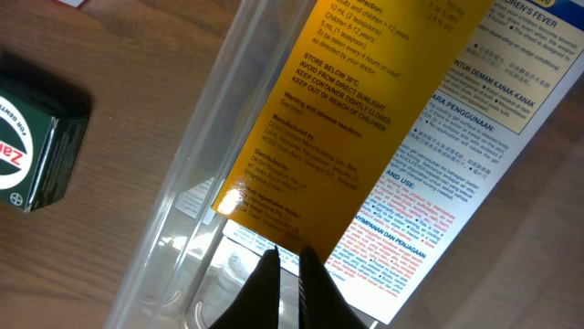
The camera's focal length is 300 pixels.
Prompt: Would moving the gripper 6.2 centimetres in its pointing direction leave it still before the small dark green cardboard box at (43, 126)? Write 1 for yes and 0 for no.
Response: 1

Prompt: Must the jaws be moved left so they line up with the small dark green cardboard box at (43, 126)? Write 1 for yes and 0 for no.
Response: 1

